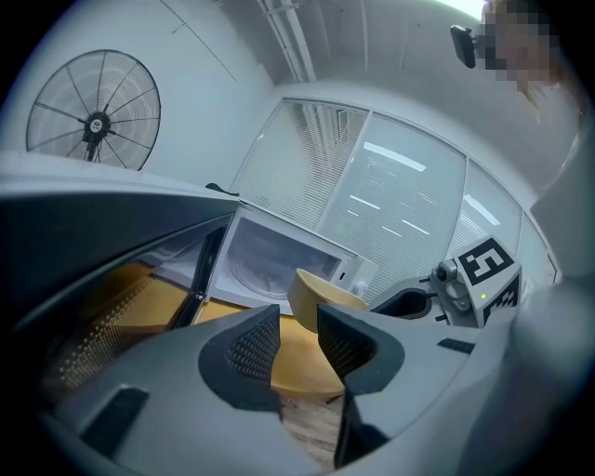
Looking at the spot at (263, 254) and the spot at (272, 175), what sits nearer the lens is the spot at (263, 254).
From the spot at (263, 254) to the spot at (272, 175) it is 1.0 m.
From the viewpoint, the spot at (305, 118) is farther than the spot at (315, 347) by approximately 0.9 m.
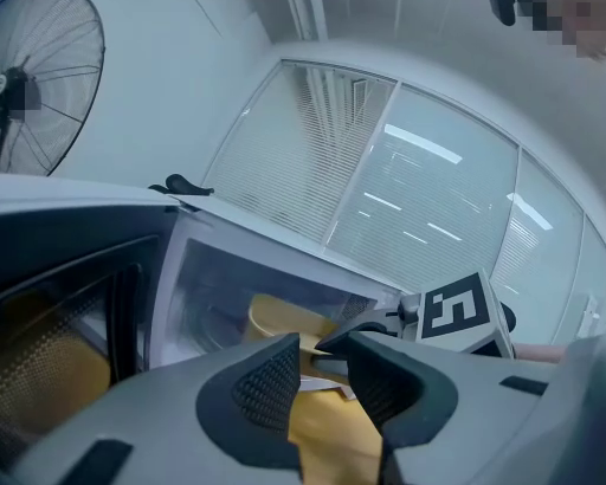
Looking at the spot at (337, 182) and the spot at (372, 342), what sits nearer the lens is the spot at (372, 342).
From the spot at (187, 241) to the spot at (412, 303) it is 0.2 m.
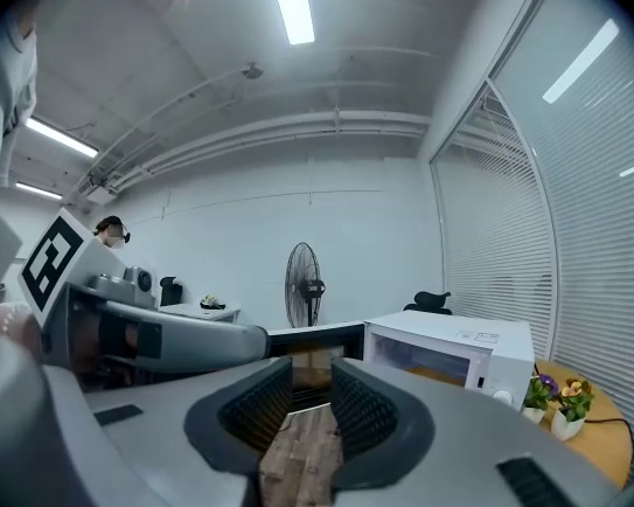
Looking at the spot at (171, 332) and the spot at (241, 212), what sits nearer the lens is the spot at (171, 332).
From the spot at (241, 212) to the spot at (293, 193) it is 0.7 m.
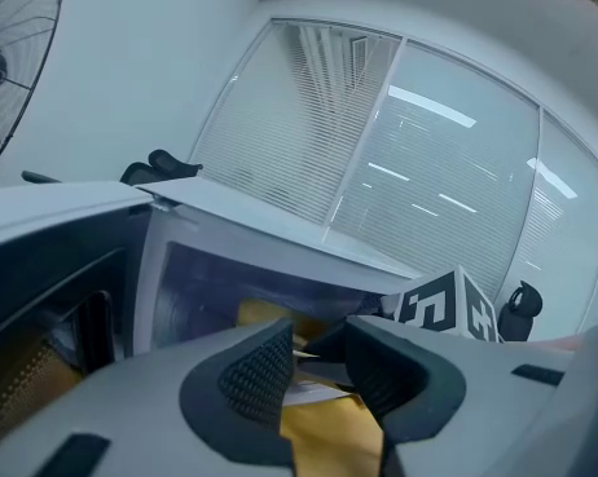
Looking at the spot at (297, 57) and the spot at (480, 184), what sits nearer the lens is the spot at (480, 184).
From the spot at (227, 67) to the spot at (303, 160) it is 1.0 m.
